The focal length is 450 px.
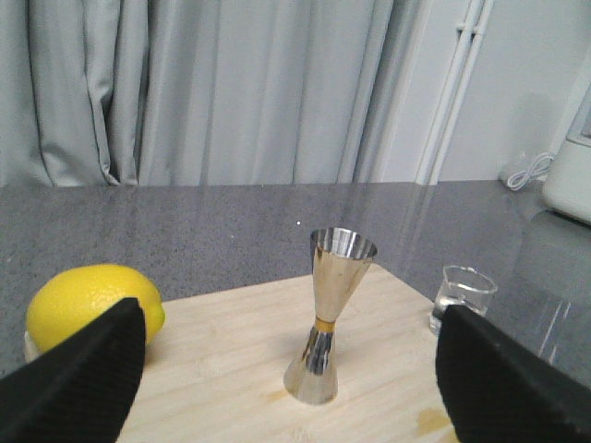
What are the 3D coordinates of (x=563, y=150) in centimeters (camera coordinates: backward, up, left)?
(-103.5, 11.8, -60.3)

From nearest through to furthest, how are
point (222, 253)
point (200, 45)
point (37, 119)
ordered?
point (222, 253) → point (37, 119) → point (200, 45)

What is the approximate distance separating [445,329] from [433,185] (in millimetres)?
1020

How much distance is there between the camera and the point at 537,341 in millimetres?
505

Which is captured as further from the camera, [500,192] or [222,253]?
[500,192]

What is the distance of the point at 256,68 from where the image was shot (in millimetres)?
770

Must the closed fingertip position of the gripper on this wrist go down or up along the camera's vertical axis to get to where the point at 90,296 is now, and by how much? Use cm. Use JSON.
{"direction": "down", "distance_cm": 2.7}

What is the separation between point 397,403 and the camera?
34.1cm

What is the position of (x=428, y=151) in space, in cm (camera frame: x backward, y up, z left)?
(-105.8, 11.9, -30.8)

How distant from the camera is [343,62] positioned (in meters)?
0.843

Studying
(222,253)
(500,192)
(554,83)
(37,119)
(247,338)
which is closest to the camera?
(247,338)

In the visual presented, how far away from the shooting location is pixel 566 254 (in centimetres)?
80.8

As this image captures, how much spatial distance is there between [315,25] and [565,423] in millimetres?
809

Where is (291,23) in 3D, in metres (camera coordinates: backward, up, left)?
(-0.744, 0.292, 0.007)

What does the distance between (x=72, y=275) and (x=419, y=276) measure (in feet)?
1.415

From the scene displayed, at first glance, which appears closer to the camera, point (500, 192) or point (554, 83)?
point (500, 192)

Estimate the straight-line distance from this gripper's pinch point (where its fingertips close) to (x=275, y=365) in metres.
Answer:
0.255

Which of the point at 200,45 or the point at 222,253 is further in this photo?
the point at 200,45

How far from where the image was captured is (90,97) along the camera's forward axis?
60.6 cm

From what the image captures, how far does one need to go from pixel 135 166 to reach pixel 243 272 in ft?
0.962

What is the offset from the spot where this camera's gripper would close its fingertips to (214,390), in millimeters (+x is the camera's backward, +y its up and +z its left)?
(-200, -96, 56)

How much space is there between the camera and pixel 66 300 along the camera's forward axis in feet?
0.962

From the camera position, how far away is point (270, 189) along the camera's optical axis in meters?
0.818

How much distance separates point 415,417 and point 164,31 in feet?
1.861

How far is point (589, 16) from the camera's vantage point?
1.209 meters

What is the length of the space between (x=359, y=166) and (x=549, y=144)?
0.724 meters

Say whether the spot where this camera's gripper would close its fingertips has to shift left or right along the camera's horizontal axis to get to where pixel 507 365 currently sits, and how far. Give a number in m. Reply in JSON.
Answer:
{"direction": "right", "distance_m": 0.040}
